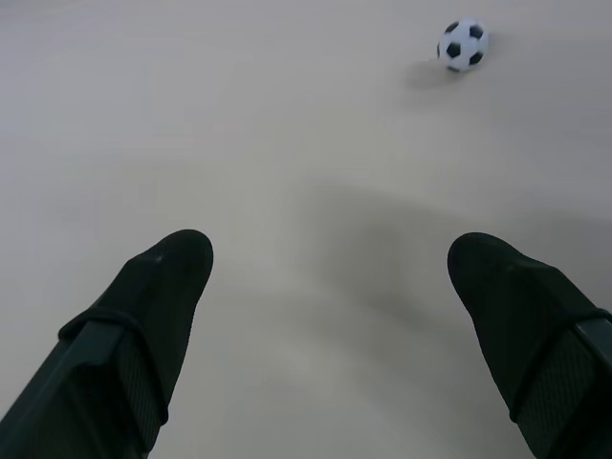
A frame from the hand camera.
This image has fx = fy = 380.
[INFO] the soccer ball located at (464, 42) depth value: 17.2cm
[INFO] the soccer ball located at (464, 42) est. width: 2.0cm
